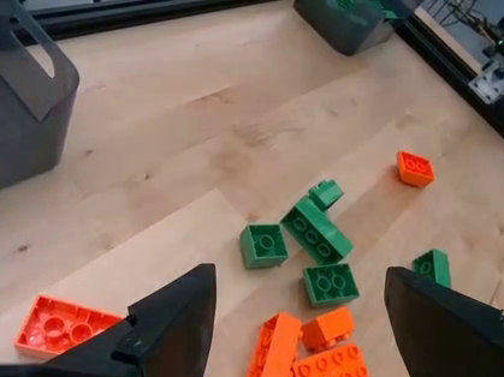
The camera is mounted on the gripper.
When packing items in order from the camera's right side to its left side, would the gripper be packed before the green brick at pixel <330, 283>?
no
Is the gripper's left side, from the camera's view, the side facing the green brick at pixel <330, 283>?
no
